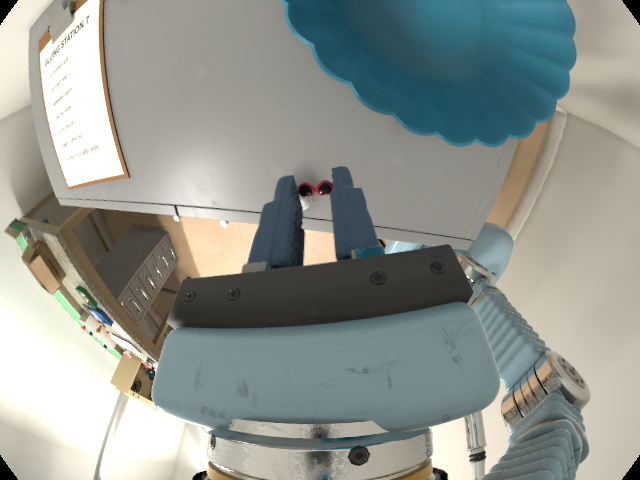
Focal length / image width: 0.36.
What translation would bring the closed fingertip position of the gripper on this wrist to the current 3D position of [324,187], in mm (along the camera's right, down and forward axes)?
(5, 0, -7)

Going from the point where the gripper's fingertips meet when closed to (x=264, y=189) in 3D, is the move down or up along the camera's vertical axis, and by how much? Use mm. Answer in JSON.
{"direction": "up", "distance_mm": 21}

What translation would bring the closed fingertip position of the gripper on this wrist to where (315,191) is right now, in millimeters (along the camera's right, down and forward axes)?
(-1, 3, -5)

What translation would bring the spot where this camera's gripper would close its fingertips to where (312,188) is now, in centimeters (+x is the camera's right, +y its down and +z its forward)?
(-0.2, 0.1, -0.7)

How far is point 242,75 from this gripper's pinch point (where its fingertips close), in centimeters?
13.6

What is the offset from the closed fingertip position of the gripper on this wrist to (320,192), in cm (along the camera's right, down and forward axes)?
(0.3, 0.3, -0.5)

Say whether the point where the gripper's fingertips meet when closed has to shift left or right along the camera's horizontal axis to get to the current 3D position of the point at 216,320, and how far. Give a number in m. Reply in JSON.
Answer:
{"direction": "left", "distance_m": 0.028}

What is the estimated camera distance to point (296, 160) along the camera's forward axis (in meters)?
0.219

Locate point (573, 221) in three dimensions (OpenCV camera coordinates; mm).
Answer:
(1176, -86, 609)

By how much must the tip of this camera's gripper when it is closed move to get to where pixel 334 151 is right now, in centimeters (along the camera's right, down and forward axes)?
(1.6, -5.1, 6.0)

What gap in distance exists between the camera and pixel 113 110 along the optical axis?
177 millimetres

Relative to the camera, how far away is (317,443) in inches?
1.19

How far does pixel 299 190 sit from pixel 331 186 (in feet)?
0.068

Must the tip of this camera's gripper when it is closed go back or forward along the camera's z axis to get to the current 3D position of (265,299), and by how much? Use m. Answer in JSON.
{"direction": "back", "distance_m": 0.086}

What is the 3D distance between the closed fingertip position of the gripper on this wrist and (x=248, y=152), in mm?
111

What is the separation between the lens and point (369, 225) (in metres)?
0.093

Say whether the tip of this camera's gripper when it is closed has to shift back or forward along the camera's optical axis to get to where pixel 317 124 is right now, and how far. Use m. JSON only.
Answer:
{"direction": "forward", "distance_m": 0.045}

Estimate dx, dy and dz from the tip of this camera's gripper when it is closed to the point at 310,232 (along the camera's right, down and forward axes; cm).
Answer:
(-5.0, -0.8, 113.0)
